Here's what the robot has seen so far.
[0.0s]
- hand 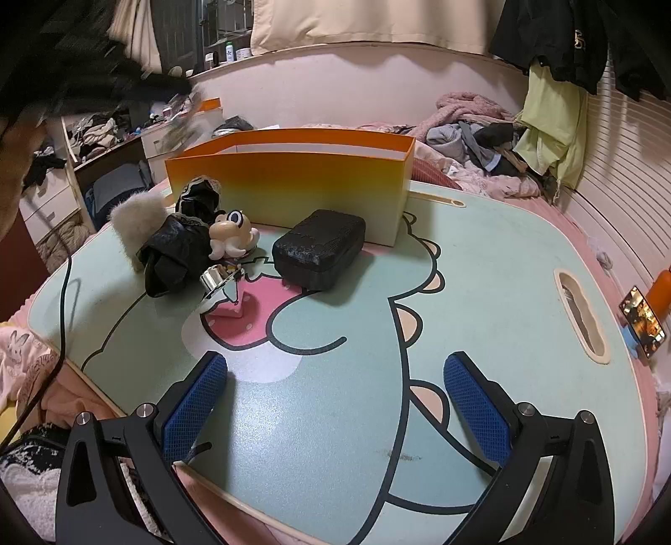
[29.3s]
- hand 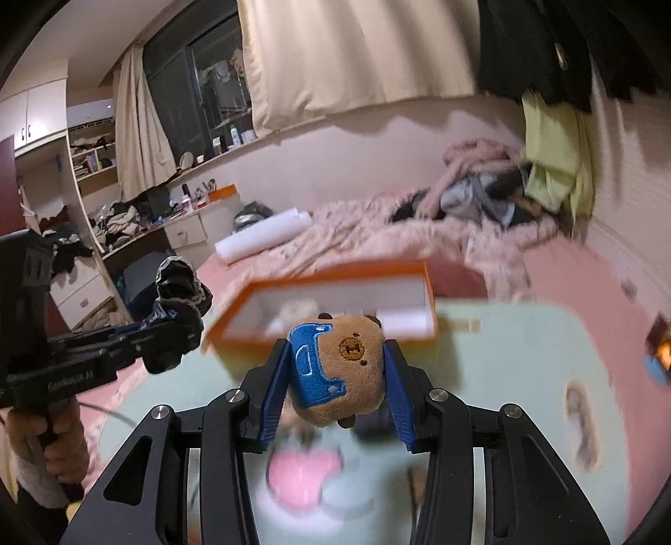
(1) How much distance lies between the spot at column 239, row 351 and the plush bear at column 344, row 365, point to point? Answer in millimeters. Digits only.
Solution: 181
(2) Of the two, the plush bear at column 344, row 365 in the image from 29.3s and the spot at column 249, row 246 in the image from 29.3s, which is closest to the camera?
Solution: plush bear at column 344, row 365 in the image from 29.3s
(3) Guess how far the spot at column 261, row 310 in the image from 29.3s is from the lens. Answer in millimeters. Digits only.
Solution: 371
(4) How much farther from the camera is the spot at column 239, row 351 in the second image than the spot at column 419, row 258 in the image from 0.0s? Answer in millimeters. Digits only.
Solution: 67
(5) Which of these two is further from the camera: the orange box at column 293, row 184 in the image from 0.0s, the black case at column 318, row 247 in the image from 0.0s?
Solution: orange box
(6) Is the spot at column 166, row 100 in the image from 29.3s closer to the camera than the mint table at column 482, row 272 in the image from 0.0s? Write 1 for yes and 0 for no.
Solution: 0
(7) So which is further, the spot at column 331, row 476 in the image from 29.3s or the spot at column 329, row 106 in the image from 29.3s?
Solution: spot at column 329, row 106 in the image from 29.3s
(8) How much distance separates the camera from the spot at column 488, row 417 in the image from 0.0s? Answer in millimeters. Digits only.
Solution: 65
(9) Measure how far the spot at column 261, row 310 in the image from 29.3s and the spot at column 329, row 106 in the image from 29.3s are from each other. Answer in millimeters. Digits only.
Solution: 1236
